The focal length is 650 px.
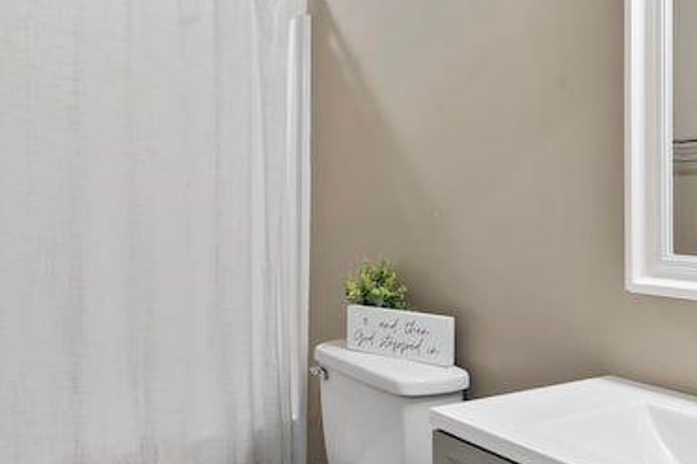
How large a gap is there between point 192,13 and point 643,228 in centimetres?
145

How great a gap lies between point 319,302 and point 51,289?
2.84 ft

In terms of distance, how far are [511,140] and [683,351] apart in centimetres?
57

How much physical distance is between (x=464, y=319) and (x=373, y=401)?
0.31 m

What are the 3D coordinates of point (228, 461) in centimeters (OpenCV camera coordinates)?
(-39, 73, 209)

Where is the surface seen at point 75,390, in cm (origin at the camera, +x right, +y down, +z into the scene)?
(-78, 45, 183)

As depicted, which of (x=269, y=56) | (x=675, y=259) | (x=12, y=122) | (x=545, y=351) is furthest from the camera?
(x=269, y=56)

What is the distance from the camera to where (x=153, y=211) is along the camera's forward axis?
6.35 feet

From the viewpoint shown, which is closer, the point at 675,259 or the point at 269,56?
the point at 675,259

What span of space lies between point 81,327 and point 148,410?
330 millimetres

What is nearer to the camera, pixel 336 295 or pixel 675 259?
pixel 675 259

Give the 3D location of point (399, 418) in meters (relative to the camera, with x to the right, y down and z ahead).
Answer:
(0.12, 0.44, 1.57)

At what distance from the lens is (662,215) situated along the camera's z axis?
121 centimetres

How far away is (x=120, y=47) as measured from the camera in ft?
6.13

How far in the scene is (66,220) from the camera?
1.80 metres

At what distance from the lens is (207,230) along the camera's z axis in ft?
6.65

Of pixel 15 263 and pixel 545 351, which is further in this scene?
pixel 15 263

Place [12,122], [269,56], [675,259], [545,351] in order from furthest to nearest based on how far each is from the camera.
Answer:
[269,56], [12,122], [545,351], [675,259]

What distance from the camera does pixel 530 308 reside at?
148 centimetres

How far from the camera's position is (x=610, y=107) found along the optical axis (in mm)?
1291

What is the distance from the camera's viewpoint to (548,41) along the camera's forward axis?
55.6 inches

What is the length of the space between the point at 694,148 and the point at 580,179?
0.23m

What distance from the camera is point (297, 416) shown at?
2.24 meters
